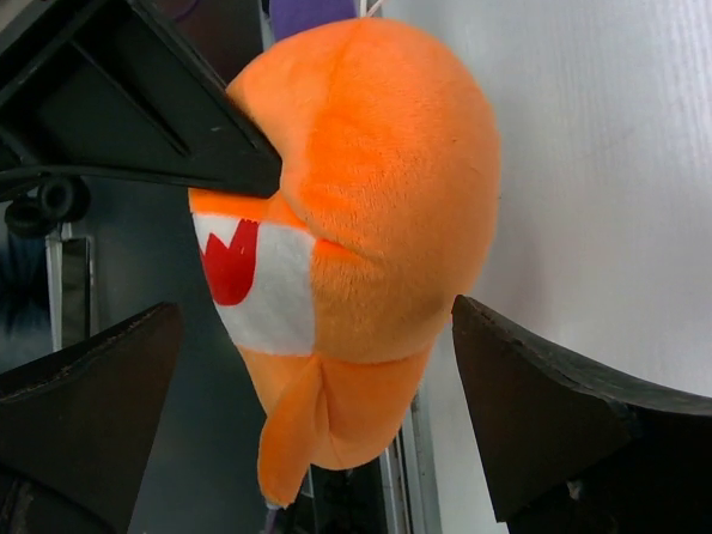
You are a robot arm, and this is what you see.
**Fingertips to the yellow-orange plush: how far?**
17 mm

